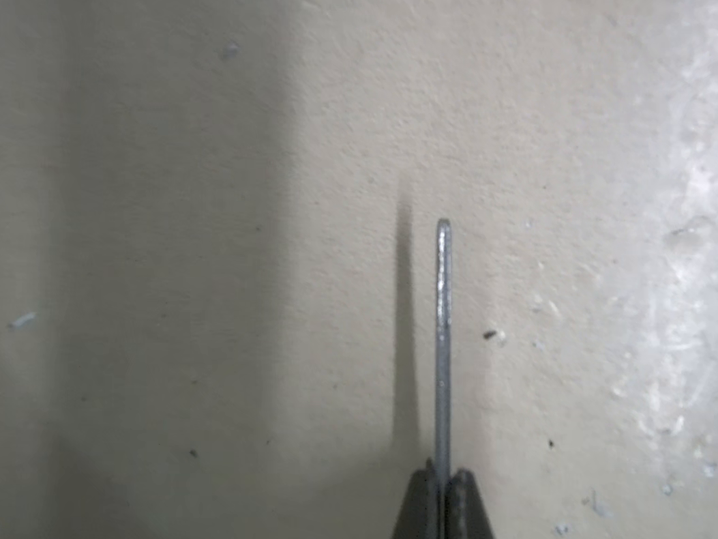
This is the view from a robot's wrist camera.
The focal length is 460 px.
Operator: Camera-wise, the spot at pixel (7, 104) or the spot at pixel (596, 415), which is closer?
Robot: spot at pixel (596, 415)
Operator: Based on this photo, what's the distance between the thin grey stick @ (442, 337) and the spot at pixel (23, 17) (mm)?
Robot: 116
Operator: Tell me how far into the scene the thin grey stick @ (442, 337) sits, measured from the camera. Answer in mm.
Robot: 104
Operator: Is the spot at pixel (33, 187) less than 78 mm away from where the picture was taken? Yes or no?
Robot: no
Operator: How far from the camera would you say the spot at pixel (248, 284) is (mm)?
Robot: 114
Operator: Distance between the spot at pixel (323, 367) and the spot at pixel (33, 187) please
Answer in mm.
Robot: 78
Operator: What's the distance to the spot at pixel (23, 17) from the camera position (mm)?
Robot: 116
